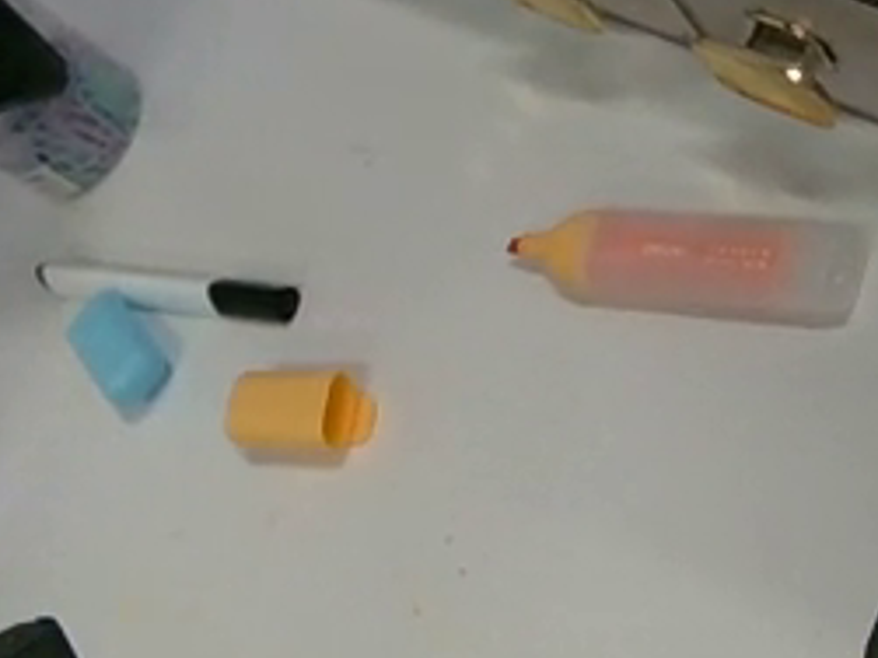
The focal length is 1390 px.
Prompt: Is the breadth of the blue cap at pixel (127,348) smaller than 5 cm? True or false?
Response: true

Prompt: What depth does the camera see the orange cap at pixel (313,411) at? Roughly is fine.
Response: 40 cm

